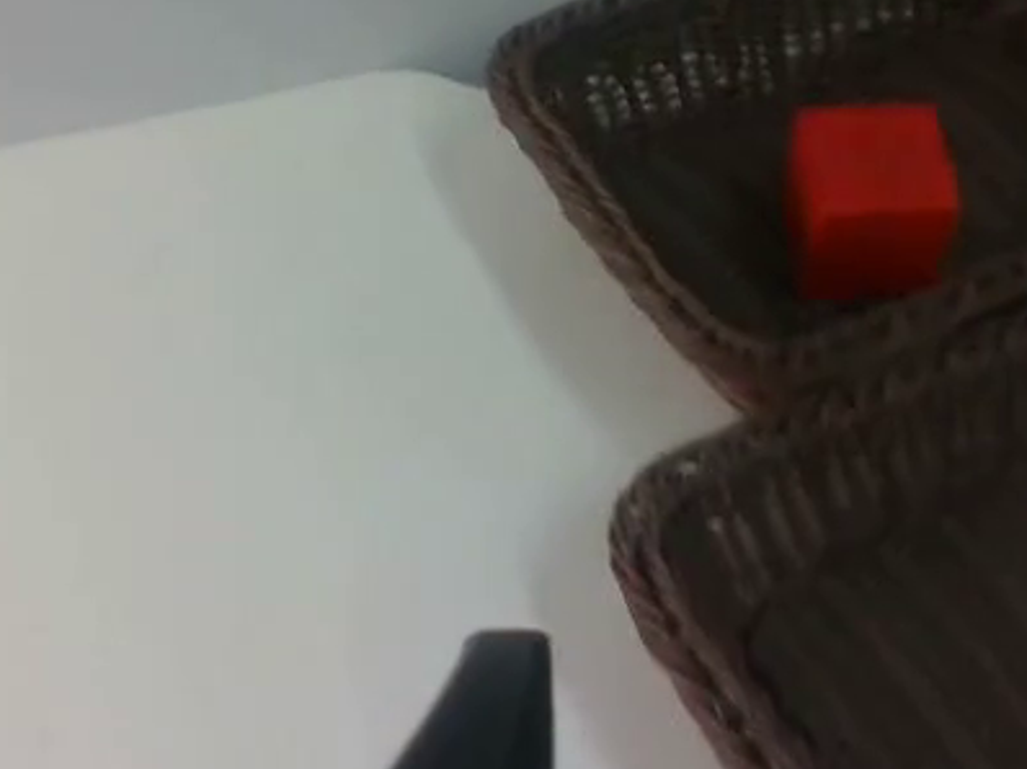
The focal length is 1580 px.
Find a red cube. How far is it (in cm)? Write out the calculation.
Position in the image: (870, 194)
Endpoints: (788, 205), (958, 199)
Size in the image = √((958 − 788)² + (205 − 199)²) = 170 px
Physical size ≈ 5.8 cm
Distance = focal length × physical size / size in the image = 1580 × 5.8 / 170 = 53.9 cm
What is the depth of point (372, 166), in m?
0.641
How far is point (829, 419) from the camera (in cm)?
48.8
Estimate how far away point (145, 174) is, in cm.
63.5
